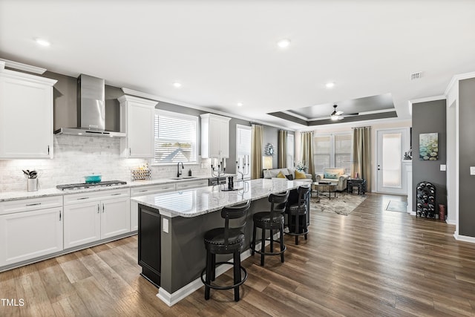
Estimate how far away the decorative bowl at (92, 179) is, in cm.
378.1
